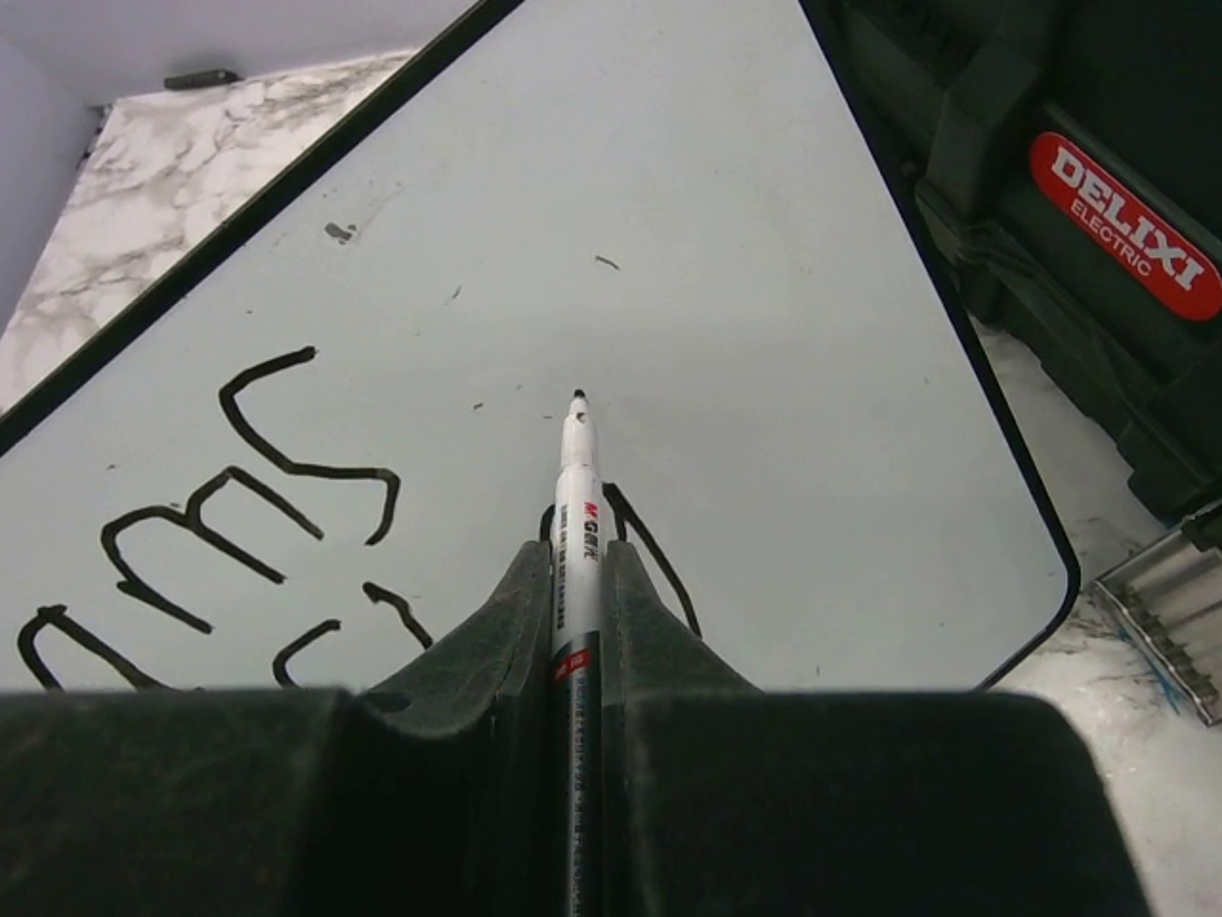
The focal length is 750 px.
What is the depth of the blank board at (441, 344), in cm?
19.3
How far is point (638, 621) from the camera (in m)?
0.102
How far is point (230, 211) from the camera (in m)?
0.592
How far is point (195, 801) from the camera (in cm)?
3.4
